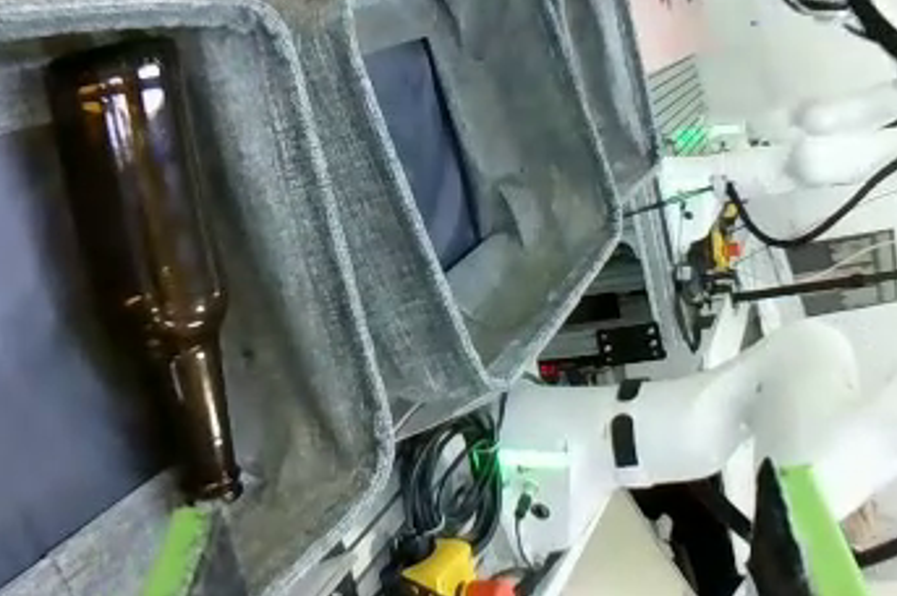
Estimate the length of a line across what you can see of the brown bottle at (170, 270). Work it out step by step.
Physical size ≈ 4.9 cm
Opposite edges: (96, 286), (214, 262)
Size in the image = √((214 − 96)² + (286 − 262)²) = 120 px
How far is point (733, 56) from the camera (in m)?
2.884
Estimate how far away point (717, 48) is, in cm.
288.8
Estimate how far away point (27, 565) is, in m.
0.317
